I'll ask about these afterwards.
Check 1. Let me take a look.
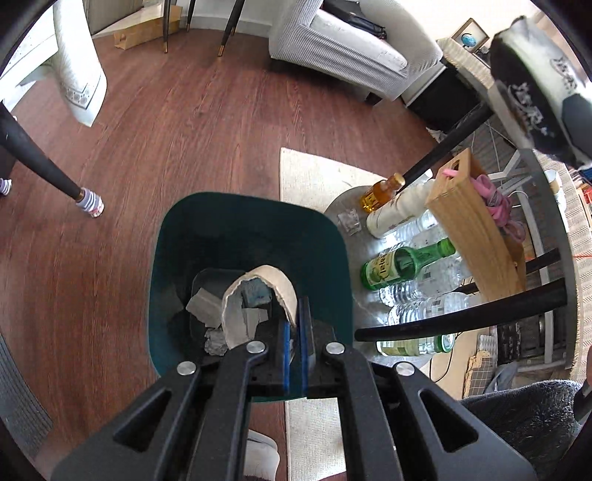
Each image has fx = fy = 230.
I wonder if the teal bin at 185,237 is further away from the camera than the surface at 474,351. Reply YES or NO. NO
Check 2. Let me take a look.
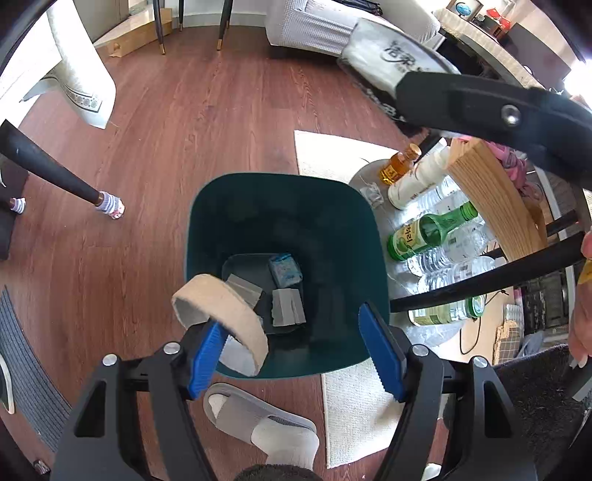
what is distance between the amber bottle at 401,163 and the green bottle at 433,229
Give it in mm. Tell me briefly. Estimated: 178 mm.
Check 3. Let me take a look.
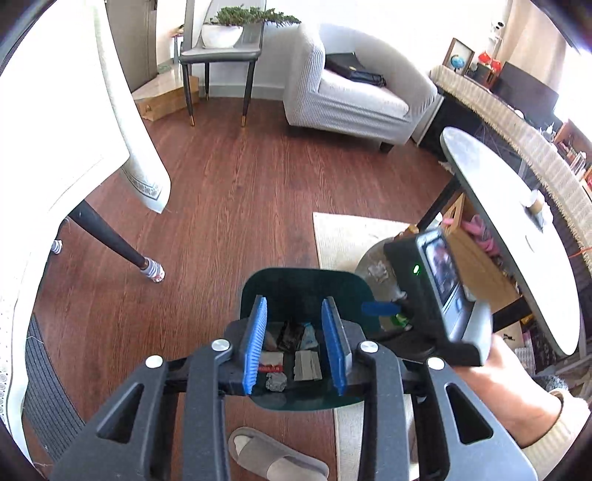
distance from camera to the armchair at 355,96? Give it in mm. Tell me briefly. It's 843 mm away.
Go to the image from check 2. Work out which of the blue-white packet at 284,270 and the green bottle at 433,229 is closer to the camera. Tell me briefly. Should be the green bottle.
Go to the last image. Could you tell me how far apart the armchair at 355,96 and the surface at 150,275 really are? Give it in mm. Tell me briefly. The distance is about 1060 mm.
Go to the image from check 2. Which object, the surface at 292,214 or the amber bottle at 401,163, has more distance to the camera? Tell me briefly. The amber bottle at 401,163, by depth.
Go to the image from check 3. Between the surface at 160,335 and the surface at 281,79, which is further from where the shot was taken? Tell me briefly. The surface at 281,79 is the more distant one.
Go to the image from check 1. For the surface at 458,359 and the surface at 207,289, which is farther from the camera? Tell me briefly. The surface at 458,359 is further.
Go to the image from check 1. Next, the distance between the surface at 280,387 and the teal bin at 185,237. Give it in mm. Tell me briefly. About 267 mm.
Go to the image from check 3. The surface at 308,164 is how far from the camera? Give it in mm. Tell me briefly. Roughly 1004 mm.
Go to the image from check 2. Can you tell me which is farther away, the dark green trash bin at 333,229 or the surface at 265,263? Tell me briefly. The surface at 265,263 is more distant.
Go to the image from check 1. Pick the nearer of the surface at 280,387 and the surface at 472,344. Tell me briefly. That's the surface at 280,387.
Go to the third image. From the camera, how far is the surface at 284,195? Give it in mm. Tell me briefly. Approximately 859 mm.
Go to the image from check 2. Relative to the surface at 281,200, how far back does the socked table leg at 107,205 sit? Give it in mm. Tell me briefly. The socked table leg at 107,205 is farther by 81 mm.
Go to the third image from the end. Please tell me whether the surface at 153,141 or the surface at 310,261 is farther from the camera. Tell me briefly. The farther one is the surface at 153,141.
